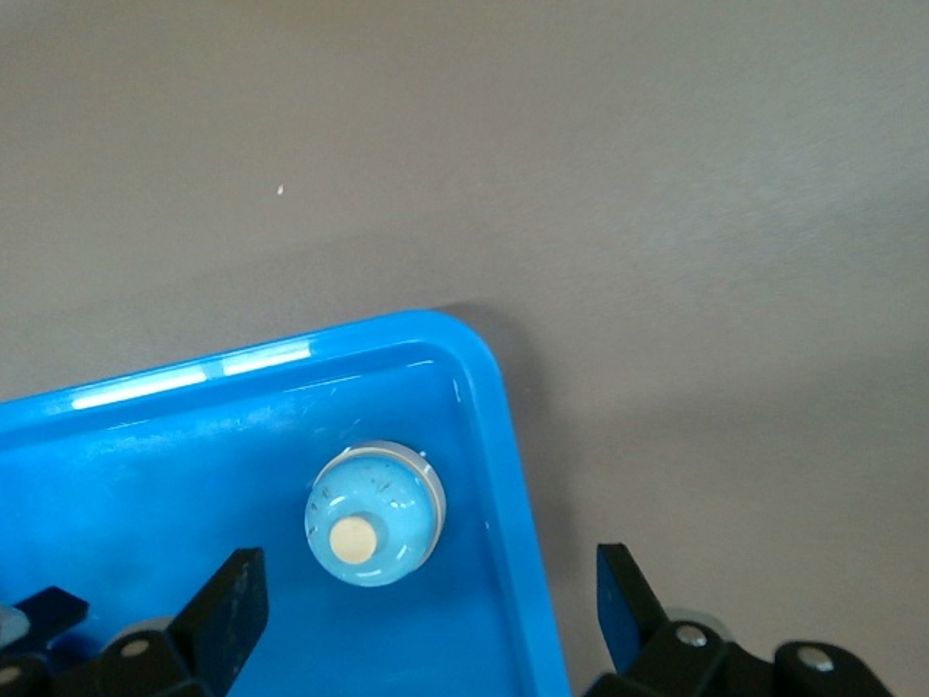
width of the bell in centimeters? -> 6.2 cm.
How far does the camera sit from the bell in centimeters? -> 23.7 cm.
